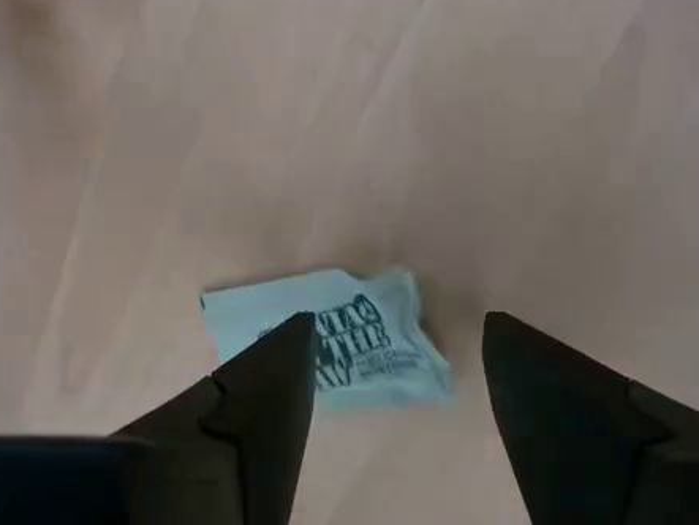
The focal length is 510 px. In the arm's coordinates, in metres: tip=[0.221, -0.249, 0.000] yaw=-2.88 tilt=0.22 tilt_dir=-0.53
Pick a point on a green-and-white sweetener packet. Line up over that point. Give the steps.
Green-and-white sweetener packet: pixel (356, 353)
Where the gripper would land: (387, 320)
Gap right in the image ≈ -0.008 m
Gap up in the image ≈ -0.009 m
Image right, in the arm's axes = (cos(yaw), sin(yaw)) = (cos(-2.88), sin(-2.88)) = (-0.966, -0.259)
Image up, in the arm's axes = (-sin(yaw), cos(yaw)) = (0.259, -0.966)
Move = gap right × image right + gap up × image up = -0.008 × (-0.966, -0.259) + (-0.009) × (0.259, -0.966) = (0.005, 0.011) m
Target = tip + move = (0.221, -0.249) + (0.005, 0.011) = (0.226, -0.238) m
Distance to move = √(0.005² + 0.011²) = 0.012 m
Lined up to begin with (within 0.02 m)? 0.012 < 0.02, so yes
